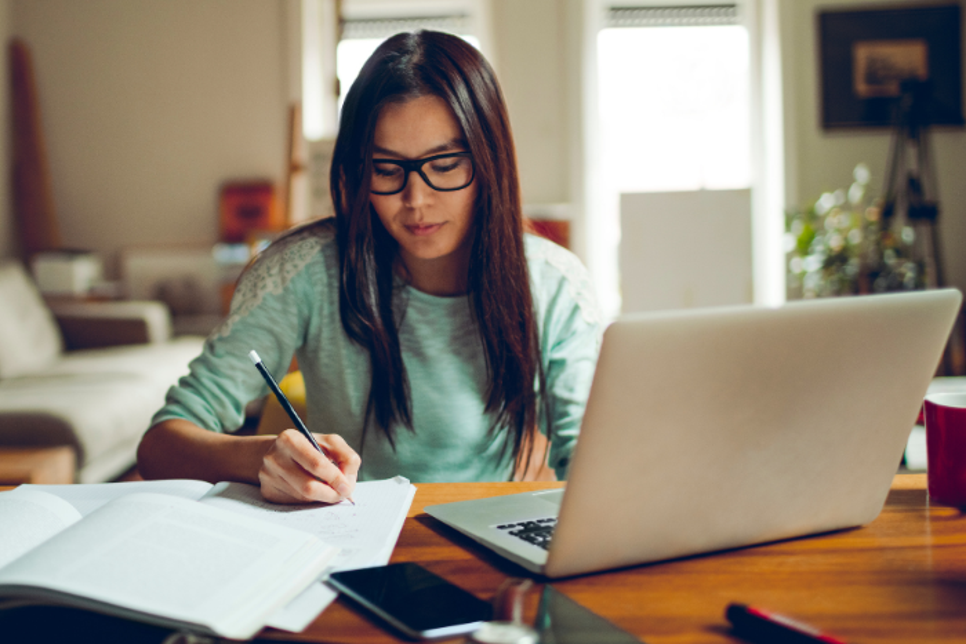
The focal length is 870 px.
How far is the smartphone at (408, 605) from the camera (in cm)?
65.5
